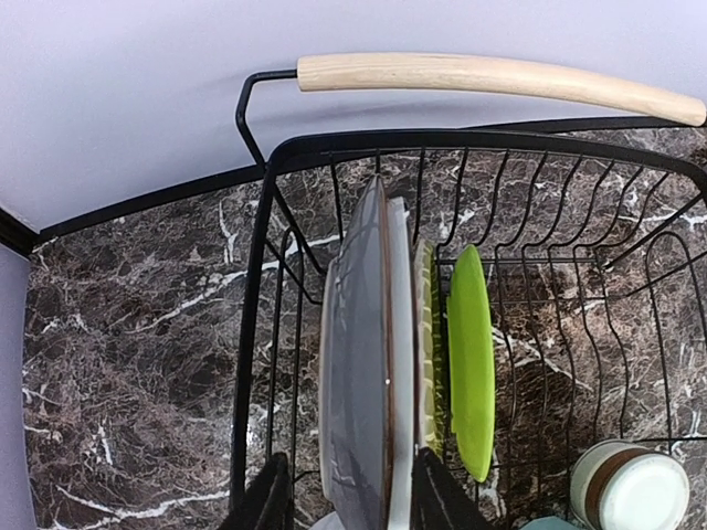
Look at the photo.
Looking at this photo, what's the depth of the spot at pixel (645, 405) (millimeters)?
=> Around 264 mm.
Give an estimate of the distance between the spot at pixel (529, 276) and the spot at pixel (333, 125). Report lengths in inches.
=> Around 9.6 in.
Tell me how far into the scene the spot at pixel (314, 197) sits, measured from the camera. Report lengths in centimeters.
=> Around 36.7 cm.
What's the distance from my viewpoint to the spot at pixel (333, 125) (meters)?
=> Around 0.370 m.
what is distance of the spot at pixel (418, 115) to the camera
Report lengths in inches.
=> Around 14.8 in.
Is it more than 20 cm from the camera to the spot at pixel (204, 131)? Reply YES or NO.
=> YES.
